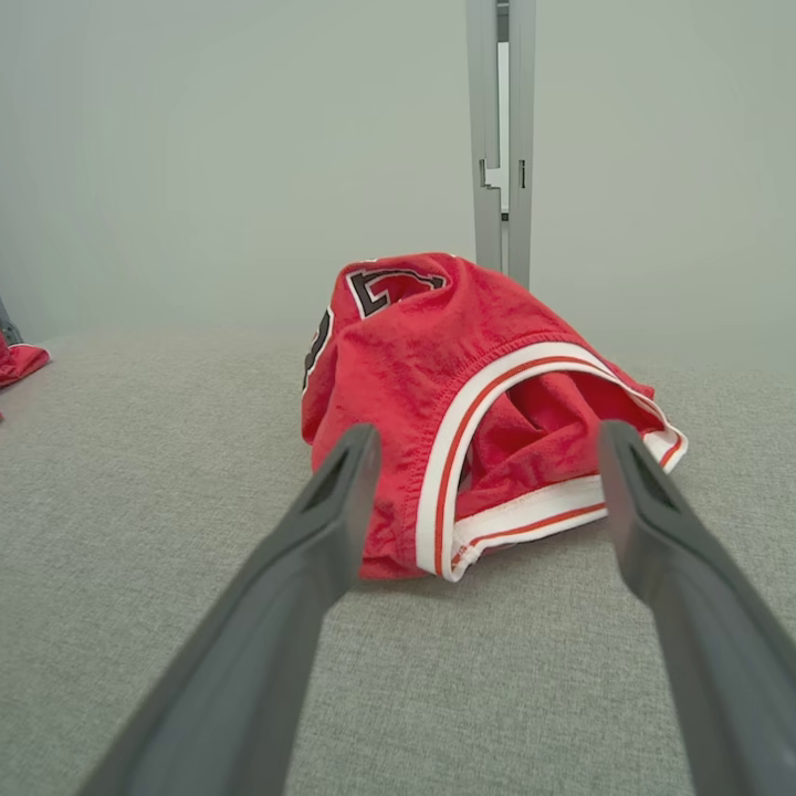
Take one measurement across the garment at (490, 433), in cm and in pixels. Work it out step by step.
Physical span ≈ 15.7 cm
Edge pixels: (412, 256), (537, 538)
Span in pixels = √((537 − 412)² + (538 − 256)²) = 308 px
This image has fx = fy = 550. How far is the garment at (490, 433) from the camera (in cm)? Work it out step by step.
Depth = focal length × physical span ÷ span in pixels = 550 × 15.7 ÷ 308 = 28.0 cm
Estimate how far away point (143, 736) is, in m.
0.053
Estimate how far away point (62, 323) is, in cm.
104.6
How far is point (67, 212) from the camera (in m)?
0.925
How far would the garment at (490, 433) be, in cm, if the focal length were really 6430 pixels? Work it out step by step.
Depth = focal length × physical span ÷ span in pixels = 6430 × 15.7 ÷ 308 = 327.8 cm
